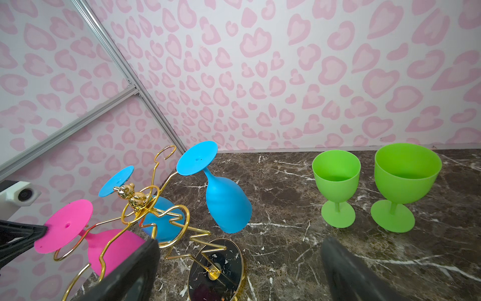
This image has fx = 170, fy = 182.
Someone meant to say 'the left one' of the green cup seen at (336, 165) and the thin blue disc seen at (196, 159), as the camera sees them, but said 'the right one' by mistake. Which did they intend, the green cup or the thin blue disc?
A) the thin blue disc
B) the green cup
A)
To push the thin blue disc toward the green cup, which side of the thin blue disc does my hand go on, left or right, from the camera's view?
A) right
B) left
B)
